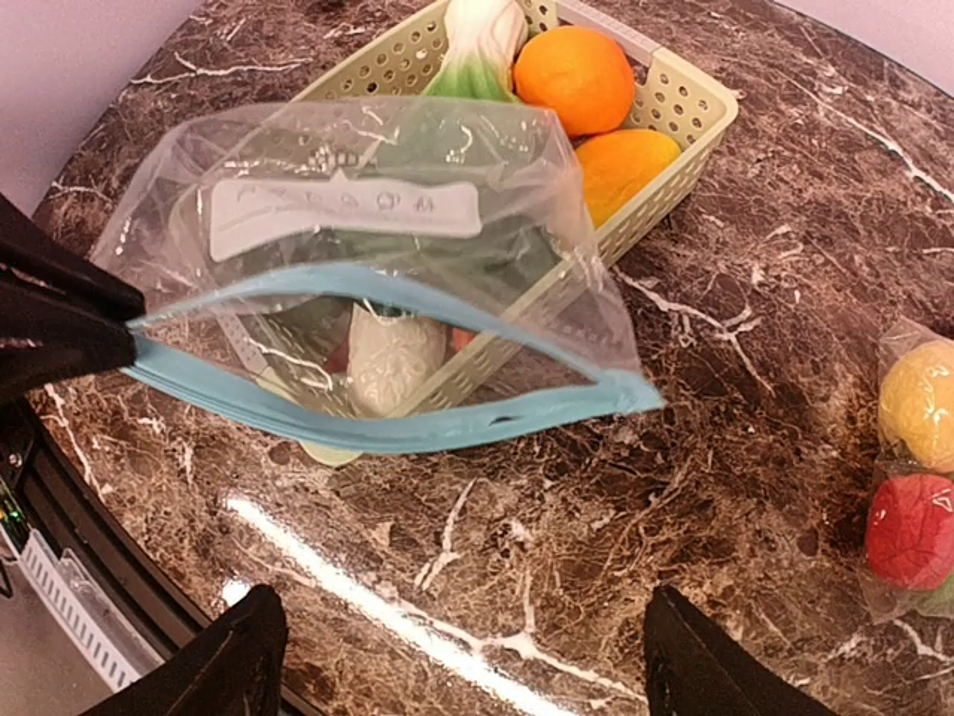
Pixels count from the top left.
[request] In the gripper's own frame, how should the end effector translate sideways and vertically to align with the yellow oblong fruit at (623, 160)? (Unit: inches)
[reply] right: 3.5 inches, up: 2.9 inches
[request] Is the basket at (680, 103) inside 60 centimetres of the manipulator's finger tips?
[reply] yes
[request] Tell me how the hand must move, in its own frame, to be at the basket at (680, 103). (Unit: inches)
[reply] right: 5.1 inches, up: 4.4 inches, forward: 9.6 inches
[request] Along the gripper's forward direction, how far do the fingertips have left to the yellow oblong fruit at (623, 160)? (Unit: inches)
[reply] 8.7 inches
